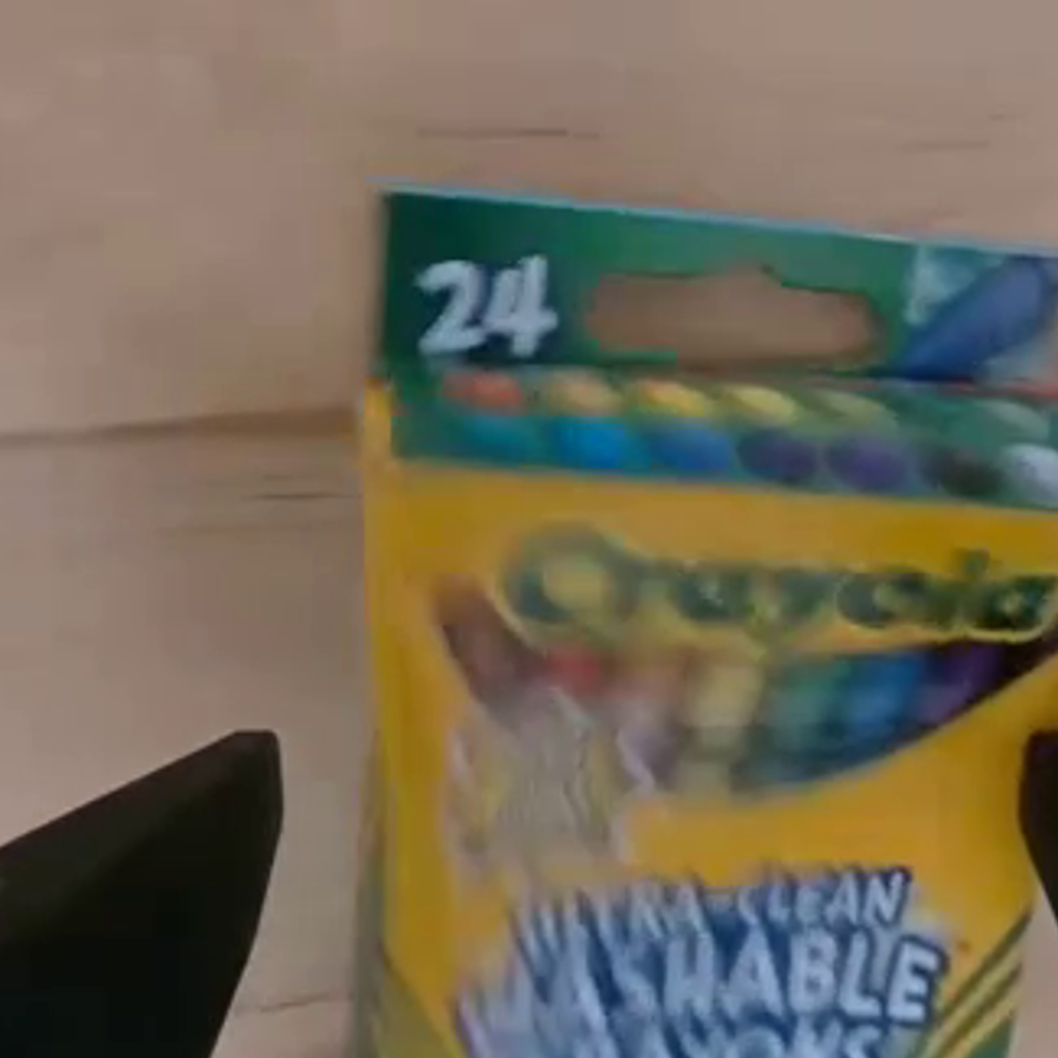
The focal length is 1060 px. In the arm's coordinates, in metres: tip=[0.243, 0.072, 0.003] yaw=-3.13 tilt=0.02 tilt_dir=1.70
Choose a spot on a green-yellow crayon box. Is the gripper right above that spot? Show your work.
Green-yellow crayon box: pixel (753, 782)
Where the gripper would land: (668, 771)
Gap right in the image ≈ 0.009 m
Gap up in the image ≈ 0.000 m
Image right, in the arm's axes = (cos(yaw), sin(yaw)) = (cos(-3.13), sin(-3.13)) = (-1.000, -0.012)
Image up, in the arm's axes = (-sin(yaw), cos(yaw)) = (0.012, -1.000)
Move = gap right × image right + gap up × image up = 0.009 × (-1.000, -0.012) + 0.000 × (0.012, -1.000) = (-0.009, 0.000) m
New position = tip + move = (0.243, 0.072) + (-0.009, 0.000) = (0.234, 0.072) m
Distance to move = √((-0.009)² + 0.000²) = 0.009 m
Lined up (within 0.02 m)? 0.009 < 0.02, so yes
